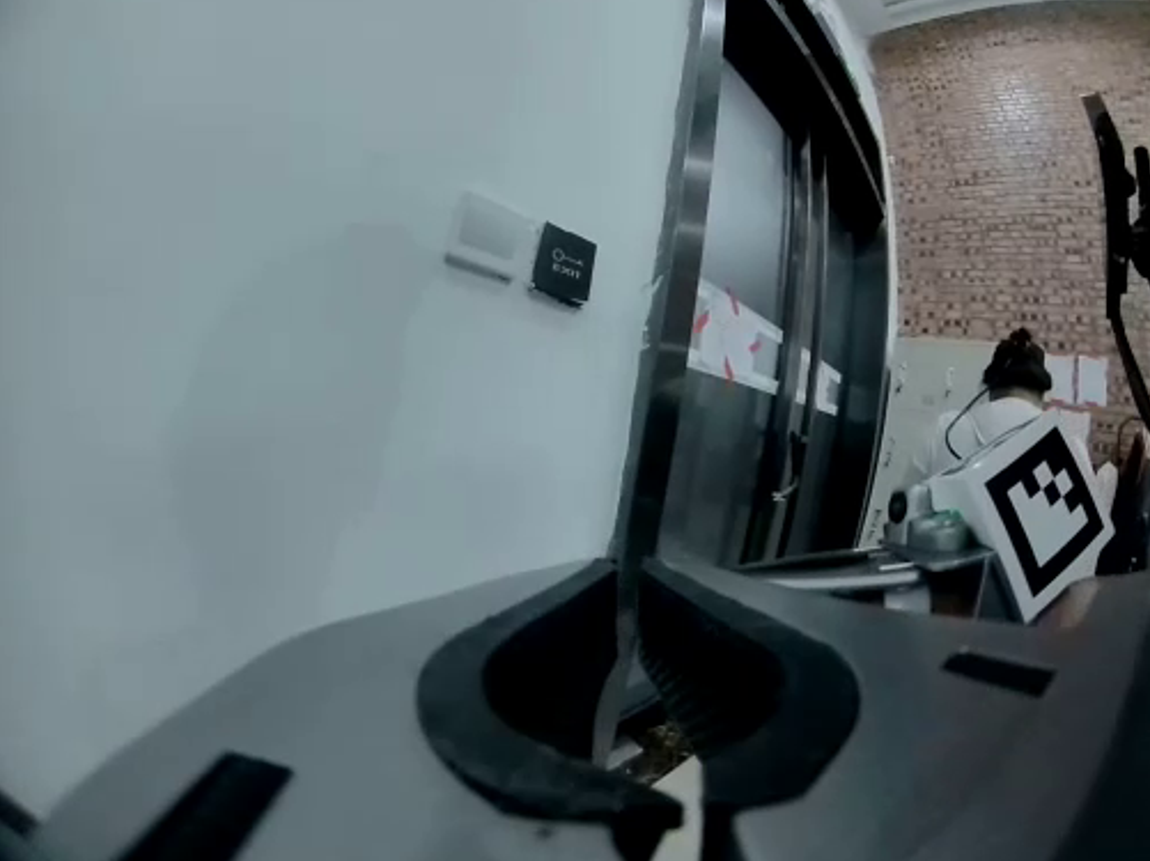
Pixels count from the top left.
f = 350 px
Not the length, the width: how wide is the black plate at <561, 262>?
about 70 mm

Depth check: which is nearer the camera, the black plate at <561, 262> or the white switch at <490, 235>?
the white switch

